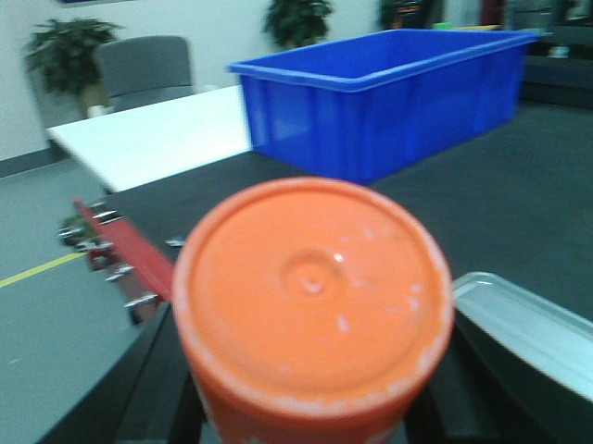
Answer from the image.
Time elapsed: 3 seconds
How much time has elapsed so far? 3 seconds
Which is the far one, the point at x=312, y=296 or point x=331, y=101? point x=331, y=101
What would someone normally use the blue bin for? It is normally used for storing or carrying items.
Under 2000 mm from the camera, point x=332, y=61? yes
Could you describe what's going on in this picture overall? A shiny, rounded orange object fills the foreground, seen close up from a gripper's camera. Behind it is a dark surface with a blue bin, a silver tray and a white flat surface. A chair and some green plants are blurred in the background.
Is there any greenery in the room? Yes, there are plants.
